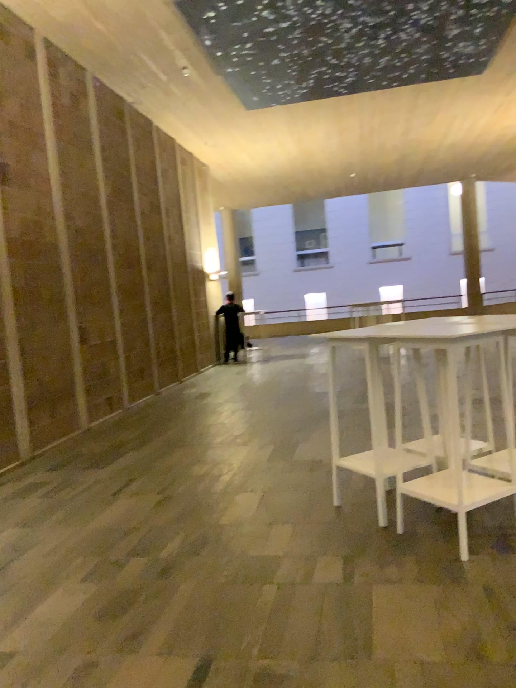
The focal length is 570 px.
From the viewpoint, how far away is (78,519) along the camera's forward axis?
4059mm

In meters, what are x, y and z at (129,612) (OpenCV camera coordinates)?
(-0.61, 1.32, 2.73)

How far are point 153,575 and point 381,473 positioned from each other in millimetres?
1461

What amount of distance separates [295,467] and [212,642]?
239 cm

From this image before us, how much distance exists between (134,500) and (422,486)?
2.19 metres

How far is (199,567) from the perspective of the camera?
3.14 m

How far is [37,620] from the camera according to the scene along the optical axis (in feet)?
8.98

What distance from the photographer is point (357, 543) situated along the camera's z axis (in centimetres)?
328

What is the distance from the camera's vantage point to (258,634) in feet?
8.07

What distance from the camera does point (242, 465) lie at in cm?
497

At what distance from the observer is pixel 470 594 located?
8.61 feet

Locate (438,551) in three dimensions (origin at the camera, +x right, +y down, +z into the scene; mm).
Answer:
(979, 1159, 3086)

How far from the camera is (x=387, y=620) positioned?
2.46 meters

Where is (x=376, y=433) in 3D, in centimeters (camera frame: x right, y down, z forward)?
(81, 65, 386)

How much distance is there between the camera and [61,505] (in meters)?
4.38
